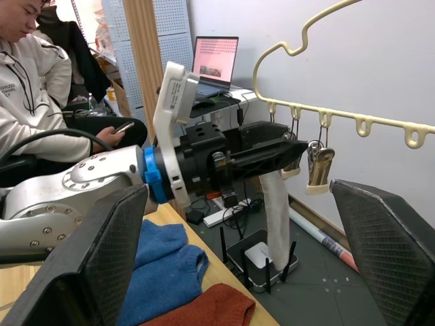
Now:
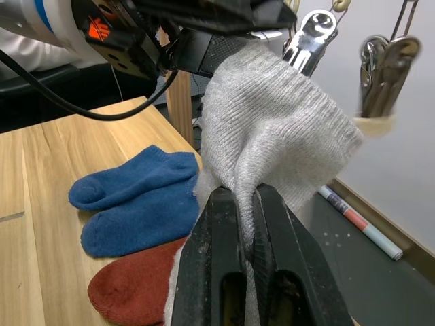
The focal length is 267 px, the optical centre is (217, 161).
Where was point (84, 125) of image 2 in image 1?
hidden
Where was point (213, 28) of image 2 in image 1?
moved
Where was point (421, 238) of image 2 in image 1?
hidden
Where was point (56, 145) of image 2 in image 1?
hidden
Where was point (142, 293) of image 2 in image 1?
out of view
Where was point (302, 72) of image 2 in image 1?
moved
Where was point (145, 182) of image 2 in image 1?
[139, 257]
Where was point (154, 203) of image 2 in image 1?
[148, 277]
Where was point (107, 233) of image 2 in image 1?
hidden
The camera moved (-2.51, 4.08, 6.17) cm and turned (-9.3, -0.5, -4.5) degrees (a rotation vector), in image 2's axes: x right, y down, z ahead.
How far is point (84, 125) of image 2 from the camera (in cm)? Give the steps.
Match in image 1: hidden, so can't triangulate
Depth ≈ 49.0 cm
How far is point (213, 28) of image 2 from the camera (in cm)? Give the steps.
Match in image 1: it moved, so can't triangulate
Depth ≈ 10.8 cm
